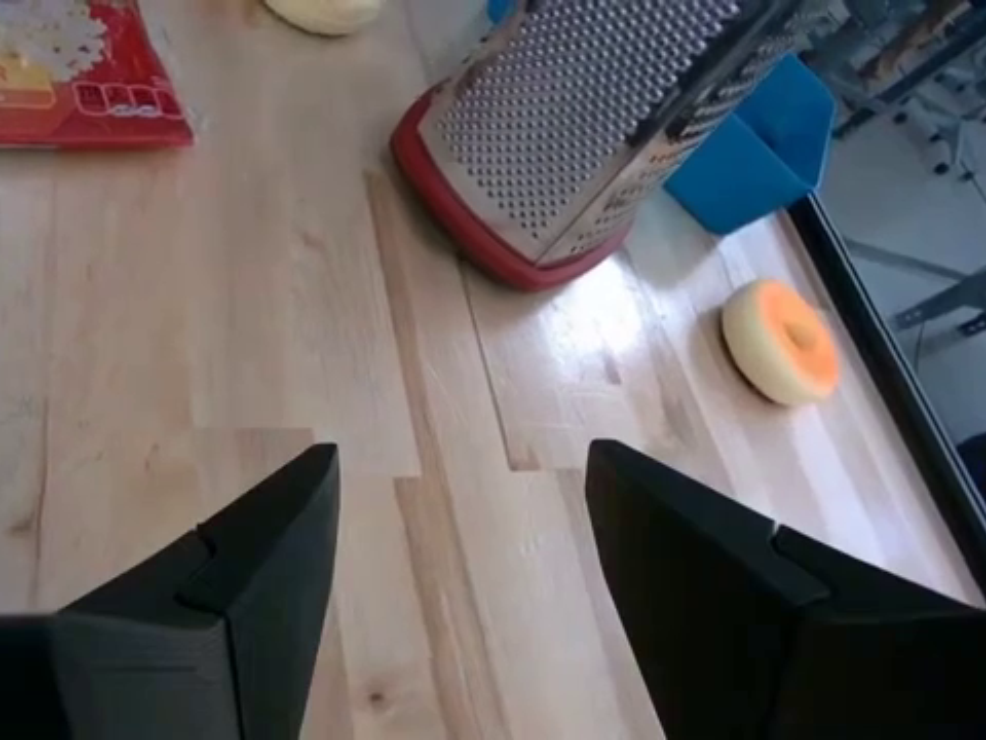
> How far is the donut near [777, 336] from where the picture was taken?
Approx. 397 mm.
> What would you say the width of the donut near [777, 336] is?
Approx. 81 mm.
